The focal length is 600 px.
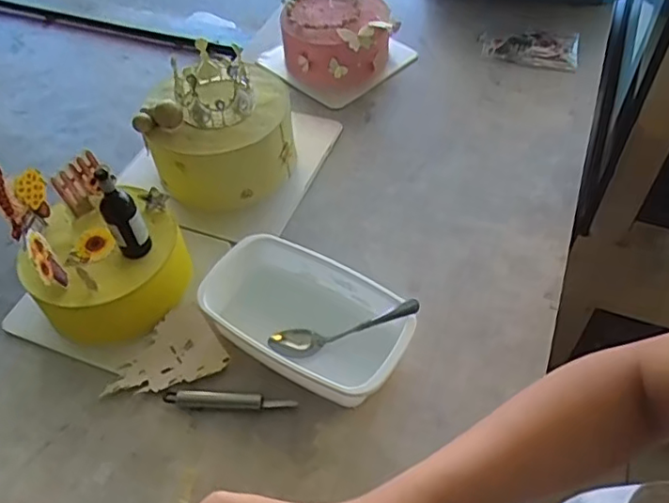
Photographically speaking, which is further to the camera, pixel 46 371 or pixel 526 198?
pixel 526 198

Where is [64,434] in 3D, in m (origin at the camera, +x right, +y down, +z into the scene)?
(-0.278, 0.188, 0.620)

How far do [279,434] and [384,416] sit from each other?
4.31 inches

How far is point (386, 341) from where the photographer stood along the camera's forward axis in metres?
0.624

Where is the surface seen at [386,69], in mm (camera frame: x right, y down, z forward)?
(89, -310, 1013)

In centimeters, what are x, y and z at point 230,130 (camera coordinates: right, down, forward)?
(-13.2, -15.4, 75.6)

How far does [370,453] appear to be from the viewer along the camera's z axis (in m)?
0.612

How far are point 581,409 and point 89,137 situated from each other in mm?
1801

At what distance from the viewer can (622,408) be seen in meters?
0.357

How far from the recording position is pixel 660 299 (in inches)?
36.69

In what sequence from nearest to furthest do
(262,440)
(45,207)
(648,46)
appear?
(262,440)
(45,207)
(648,46)

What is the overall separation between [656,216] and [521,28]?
0.489 m

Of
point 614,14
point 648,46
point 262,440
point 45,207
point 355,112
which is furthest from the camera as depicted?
point 614,14

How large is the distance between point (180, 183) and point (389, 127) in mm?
317

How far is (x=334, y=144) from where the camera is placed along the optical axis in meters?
0.876

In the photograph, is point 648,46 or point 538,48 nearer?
point 648,46

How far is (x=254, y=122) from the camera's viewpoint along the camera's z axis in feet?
2.517

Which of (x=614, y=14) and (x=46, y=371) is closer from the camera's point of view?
(x=46, y=371)

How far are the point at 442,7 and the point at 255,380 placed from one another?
0.792 meters

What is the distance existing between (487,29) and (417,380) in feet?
2.399

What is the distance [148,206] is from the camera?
2.294 ft

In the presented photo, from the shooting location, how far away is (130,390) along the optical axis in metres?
0.647

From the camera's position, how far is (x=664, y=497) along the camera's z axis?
35.7cm
